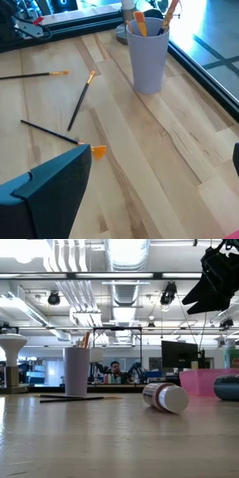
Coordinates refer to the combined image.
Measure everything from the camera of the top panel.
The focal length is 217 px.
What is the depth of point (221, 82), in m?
1.81
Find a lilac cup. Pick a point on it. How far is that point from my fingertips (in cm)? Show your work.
Where the fingertips would meet: at (168, 154), depth ≈ 10.9 cm
Lilac cup: at (148, 56), depth ≈ 37.8 cm
Forward = object depth - fingertip depth = 37.8 - 10.9 = 26.9 cm
Right of the fingertips ≈ -0.9 cm
Down from the fingertips ≈ -12.5 cm
Straight-line distance = √(forward² + right² + down²) = √(26.9² + (-0.9)² + (-12.5)²) = 29.7 cm
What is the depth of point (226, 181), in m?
0.32
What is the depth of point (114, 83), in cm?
47.0
